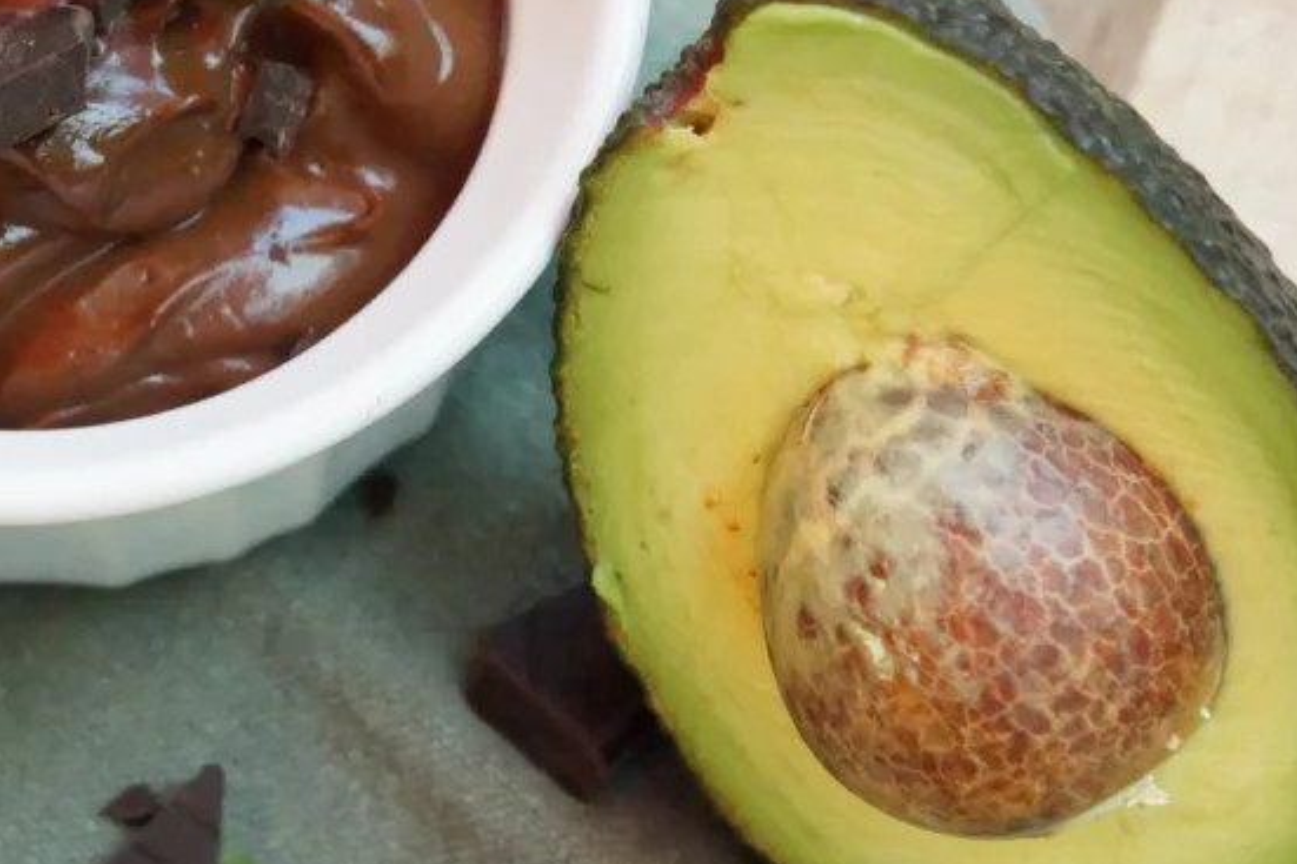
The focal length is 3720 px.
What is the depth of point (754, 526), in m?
0.310
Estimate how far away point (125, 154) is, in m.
0.312
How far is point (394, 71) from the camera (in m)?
0.320
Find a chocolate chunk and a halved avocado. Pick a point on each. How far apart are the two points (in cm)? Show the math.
Chocolate chunk: pixel (561, 690), depth ≈ 33.8 cm
Halved avocado: pixel (975, 495), depth ≈ 29.7 cm
Gap across the image ≈ 3.7 cm
Depth gap = 33.8 - 29.7 = 4.1 cm
Straight-line distance = √(gap across the image² + depth gap²) = √(3.7² + 4.1²) = 5.5 cm
